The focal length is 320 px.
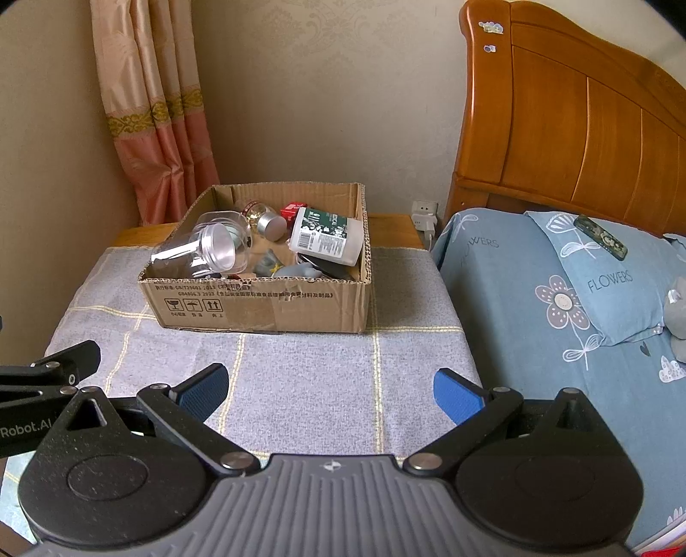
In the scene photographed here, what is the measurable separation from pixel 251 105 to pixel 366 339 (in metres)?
0.823

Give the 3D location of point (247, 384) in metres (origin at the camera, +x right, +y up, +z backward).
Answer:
(-0.086, -0.091, -0.302)

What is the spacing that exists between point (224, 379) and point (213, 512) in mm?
85

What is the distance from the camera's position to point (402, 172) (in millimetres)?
935

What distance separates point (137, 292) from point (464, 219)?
2.345 ft

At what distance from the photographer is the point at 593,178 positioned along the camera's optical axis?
637 millimetres

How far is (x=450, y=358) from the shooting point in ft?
1.068

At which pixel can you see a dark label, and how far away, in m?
(328, 240), 0.361 m

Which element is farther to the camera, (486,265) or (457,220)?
(457,220)

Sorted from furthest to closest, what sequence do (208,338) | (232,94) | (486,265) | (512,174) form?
(232,94), (512,174), (486,265), (208,338)

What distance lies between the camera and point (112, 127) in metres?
0.541

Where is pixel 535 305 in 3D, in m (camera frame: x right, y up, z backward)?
(0.387, -0.022, -0.523)

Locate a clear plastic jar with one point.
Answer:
[206,253]

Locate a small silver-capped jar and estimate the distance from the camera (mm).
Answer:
(264, 217), 429 mm

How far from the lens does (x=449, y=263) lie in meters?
0.803

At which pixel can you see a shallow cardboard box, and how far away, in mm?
[262, 296], 307 mm

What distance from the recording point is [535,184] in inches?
27.22

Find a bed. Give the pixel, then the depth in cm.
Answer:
(536, 300), 53.4 cm

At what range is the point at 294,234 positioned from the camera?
0.361 meters

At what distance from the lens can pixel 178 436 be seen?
0.063 m

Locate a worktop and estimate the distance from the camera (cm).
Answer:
(309,386), 30.4 cm

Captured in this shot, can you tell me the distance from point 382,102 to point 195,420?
3.075ft

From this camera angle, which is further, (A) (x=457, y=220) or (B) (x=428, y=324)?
(A) (x=457, y=220)
